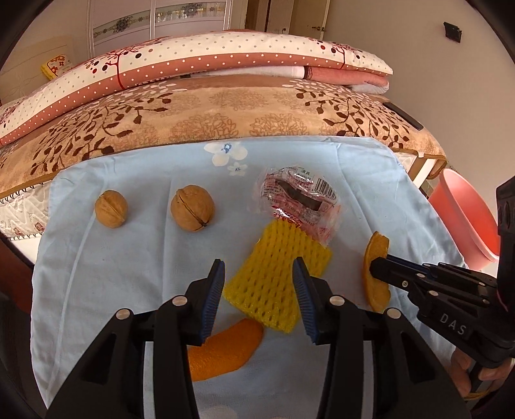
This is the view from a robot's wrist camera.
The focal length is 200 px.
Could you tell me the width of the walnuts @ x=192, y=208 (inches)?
1.4
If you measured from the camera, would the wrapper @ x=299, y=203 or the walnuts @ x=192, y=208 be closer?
walnuts
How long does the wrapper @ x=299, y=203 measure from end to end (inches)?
3.1
